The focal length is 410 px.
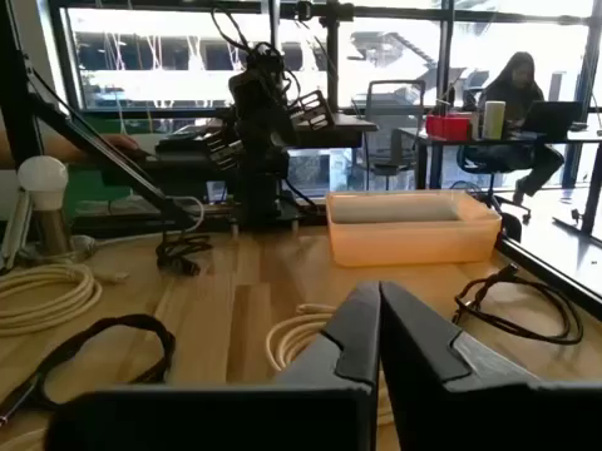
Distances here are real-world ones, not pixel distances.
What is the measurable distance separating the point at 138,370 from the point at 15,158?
457mm

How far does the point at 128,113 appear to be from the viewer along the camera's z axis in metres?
3.431

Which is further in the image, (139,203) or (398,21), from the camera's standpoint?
(398,21)

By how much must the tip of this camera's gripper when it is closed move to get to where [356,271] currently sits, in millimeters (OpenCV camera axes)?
(58, 47, 470)

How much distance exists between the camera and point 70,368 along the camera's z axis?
40.2cm

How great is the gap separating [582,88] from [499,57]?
98.6 centimetres

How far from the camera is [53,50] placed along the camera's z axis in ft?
10.453

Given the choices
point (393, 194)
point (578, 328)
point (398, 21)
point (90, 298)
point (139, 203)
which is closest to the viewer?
point (578, 328)

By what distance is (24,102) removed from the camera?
0.638 metres

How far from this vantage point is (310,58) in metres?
3.016

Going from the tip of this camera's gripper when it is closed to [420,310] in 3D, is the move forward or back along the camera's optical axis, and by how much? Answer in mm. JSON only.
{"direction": "back", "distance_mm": 24}

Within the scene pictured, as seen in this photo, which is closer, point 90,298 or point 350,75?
point 90,298

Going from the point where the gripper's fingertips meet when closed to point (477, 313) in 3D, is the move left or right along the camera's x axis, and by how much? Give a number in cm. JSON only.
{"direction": "right", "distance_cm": 16.7}

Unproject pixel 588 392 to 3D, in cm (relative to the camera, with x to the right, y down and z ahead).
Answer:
(2.5, 1.5, 3.3)

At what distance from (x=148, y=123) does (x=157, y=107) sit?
0.151 m

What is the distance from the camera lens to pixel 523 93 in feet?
8.054

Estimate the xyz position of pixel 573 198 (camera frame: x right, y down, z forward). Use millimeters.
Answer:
(2562, -253, 3546)

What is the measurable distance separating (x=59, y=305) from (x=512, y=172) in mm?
3222

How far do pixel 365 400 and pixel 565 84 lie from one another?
15.323 ft

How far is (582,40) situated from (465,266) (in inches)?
167.49

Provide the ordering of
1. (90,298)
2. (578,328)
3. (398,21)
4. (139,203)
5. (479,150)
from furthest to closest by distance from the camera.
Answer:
1. (398,21)
2. (479,150)
3. (139,203)
4. (90,298)
5. (578,328)

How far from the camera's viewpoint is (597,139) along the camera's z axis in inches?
97.21

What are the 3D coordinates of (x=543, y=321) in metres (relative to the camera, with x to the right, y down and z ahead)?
(0.275, 0.109, 0.432)

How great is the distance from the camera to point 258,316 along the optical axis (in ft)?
1.555

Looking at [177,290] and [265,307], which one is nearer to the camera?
[265,307]

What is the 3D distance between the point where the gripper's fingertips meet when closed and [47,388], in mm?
384

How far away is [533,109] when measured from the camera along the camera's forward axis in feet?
8.190
